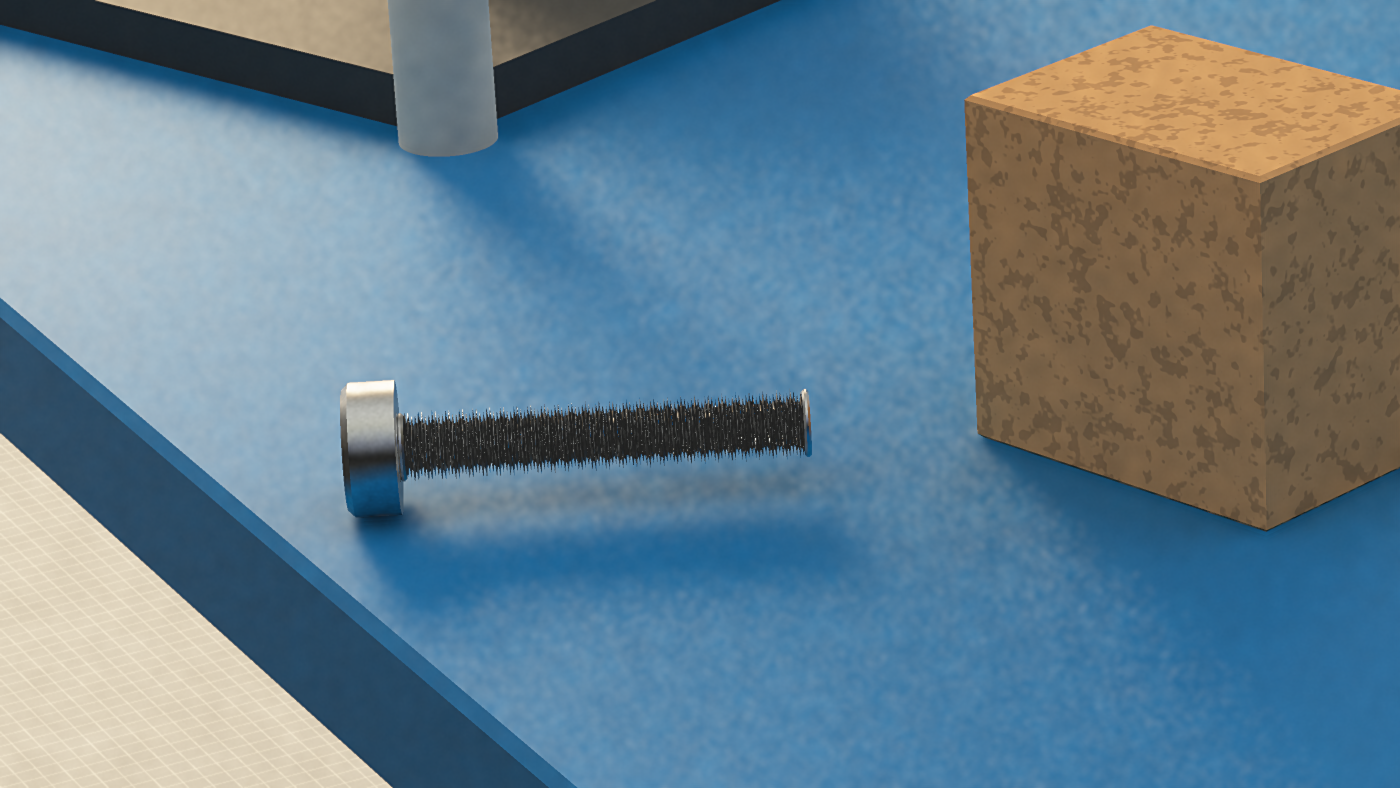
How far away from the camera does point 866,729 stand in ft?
2.957

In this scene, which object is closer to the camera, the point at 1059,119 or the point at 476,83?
the point at 1059,119

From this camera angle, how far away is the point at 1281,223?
944mm

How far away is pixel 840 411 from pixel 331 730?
0.110 metres

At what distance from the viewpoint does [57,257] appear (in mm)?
1112

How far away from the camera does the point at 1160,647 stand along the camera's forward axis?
36.34 inches

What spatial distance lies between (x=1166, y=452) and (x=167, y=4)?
1.051 ft

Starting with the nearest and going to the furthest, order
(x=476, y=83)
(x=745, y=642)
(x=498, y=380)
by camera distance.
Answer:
1. (x=745, y=642)
2. (x=498, y=380)
3. (x=476, y=83)

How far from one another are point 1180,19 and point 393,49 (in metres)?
0.169

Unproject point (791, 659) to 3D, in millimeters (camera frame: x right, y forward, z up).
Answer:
(14, 926, -42)

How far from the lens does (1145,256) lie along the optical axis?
96.2 cm

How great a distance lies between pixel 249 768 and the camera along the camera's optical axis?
238.0 cm

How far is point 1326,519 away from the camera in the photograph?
966 millimetres

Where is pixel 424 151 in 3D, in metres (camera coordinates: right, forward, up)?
(-0.054, 1.153, 0.048)

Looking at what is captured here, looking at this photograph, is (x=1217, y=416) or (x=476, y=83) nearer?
(x=1217, y=416)

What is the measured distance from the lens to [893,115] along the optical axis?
3.808ft

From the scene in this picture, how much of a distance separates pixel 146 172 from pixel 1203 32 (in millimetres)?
219
